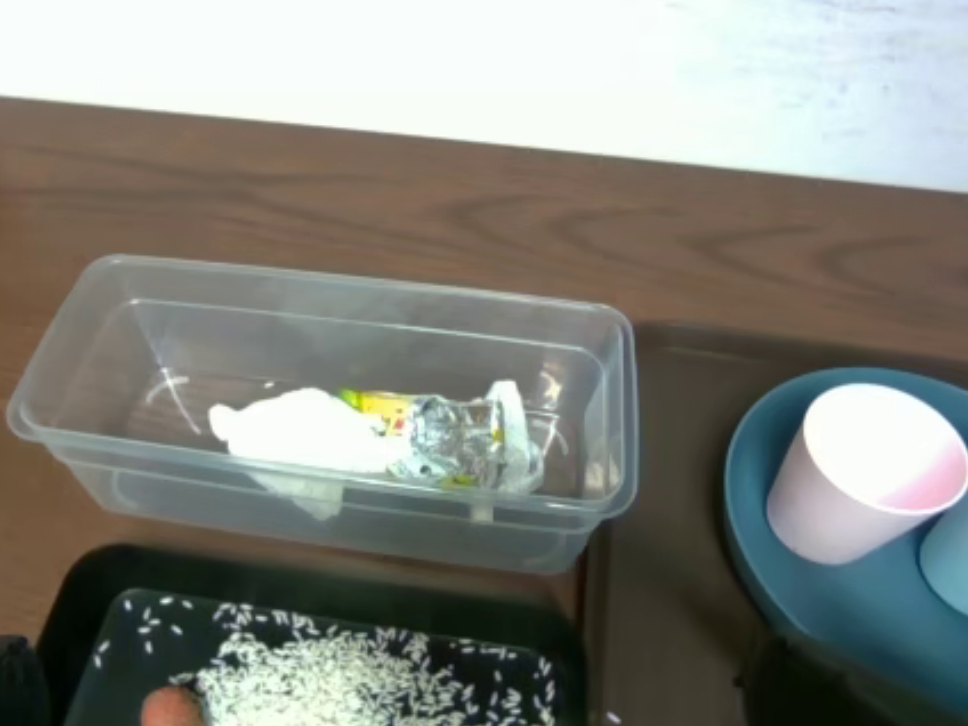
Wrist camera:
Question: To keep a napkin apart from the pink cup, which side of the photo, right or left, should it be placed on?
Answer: Left

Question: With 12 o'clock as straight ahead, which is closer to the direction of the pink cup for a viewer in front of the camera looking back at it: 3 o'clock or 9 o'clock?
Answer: 9 o'clock

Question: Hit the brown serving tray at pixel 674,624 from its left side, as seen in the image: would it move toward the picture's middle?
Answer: No

